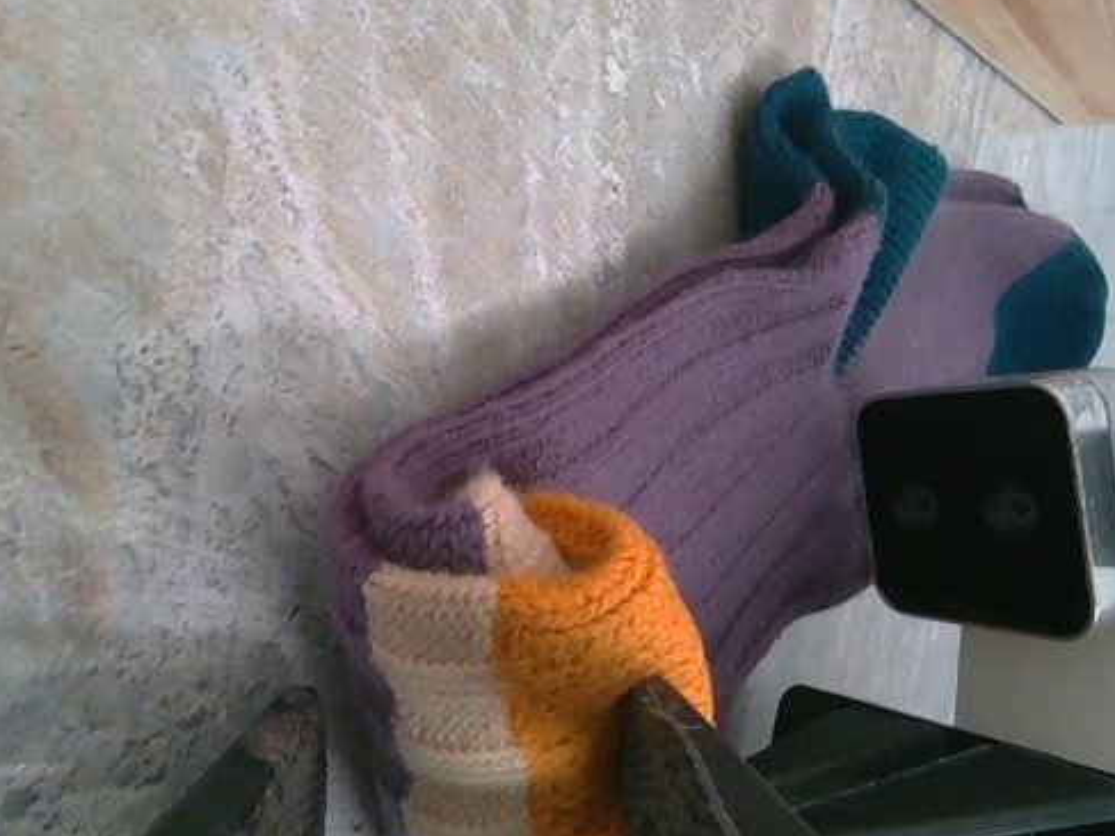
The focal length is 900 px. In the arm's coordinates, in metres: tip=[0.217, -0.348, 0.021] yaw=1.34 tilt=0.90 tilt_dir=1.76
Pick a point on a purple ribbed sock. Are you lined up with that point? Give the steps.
Purple ribbed sock: at (716, 398)
Where the gripper would land, going straight down: (473, 732)
Gap right in the picture: about 0.060 m
Gap up in the picture: about 0.029 m
Picture right, in the arm's axes = (cos(yaw), sin(yaw)) = (cos(1.34), sin(1.34)) = (0.229, 0.973)
Picture up, in the arm's axes = (-sin(yaw), cos(yaw)) = (-0.973, 0.229)
Move = gap right * picture right + gap up * picture up = 0.060 * (0.229, 0.973) + 0.029 * (-0.973, 0.229) = (-0.014, 0.065) m
Goal = tip + move = (0.217, -0.348) + (-0.014, 0.065) = (0.203, -0.283) m
Length of the move = sqrt((-0.014)^2 + 0.065^2) = 0.066 m
Lined up (within 0.02 m)? 0.066 >= 0.02, so no
